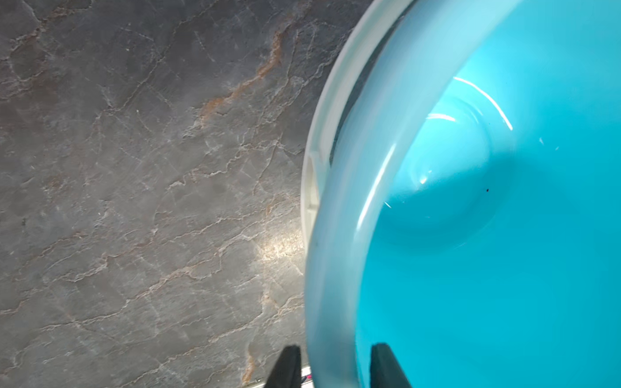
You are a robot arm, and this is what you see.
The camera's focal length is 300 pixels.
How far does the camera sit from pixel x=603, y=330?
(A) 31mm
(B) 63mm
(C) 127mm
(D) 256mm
C
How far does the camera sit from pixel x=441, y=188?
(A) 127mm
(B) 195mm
B
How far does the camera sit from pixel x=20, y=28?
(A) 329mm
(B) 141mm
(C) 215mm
C
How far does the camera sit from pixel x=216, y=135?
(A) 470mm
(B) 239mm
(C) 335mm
B
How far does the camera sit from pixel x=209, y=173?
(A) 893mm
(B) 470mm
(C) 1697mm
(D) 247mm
D
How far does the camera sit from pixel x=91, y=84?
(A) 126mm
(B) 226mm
B
